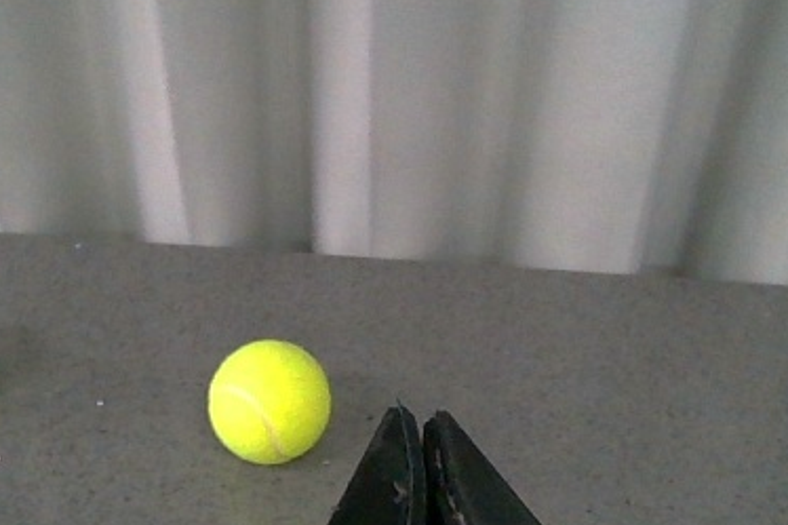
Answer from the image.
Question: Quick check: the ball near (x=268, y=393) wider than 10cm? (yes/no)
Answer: No.

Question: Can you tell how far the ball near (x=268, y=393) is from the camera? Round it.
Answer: ~45cm.

